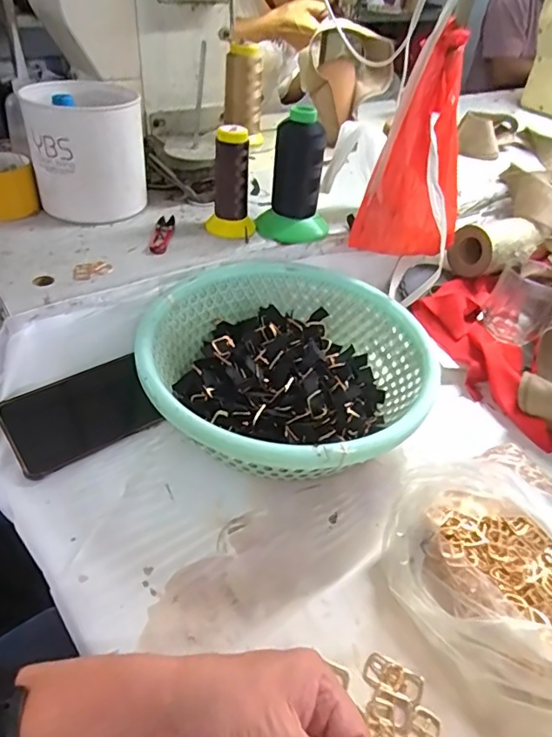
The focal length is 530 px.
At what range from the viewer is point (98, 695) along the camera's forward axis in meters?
0.280

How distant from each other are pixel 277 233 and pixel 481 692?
0.502 metres

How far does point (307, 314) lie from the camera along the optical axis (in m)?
0.616

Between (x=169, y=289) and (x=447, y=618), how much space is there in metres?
0.388

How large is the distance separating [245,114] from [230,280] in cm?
27.2

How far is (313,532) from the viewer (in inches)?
17.47

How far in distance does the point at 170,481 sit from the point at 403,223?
37.4 centimetres

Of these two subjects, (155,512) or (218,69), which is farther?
(218,69)

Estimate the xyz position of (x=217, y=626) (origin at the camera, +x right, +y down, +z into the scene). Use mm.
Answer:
(-42, 184, 375)

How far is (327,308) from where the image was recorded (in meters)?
0.602

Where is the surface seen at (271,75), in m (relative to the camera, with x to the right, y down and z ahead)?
(-0.012, -0.714, 1.285)

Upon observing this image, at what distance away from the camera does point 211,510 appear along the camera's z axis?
450mm

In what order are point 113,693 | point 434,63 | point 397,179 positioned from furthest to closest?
point 397,179, point 434,63, point 113,693

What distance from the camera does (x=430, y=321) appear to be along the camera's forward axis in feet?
2.173

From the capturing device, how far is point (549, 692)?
336 millimetres

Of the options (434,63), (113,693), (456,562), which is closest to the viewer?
(113,693)

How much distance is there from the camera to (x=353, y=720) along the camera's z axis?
0.932 feet

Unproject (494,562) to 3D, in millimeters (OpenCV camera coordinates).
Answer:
(175, 155, 422)

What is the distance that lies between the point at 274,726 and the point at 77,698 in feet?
0.347

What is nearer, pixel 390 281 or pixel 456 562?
pixel 456 562

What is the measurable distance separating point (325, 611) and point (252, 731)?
141 millimetres

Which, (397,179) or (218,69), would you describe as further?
(218,69)

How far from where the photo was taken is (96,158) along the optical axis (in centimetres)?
63.2
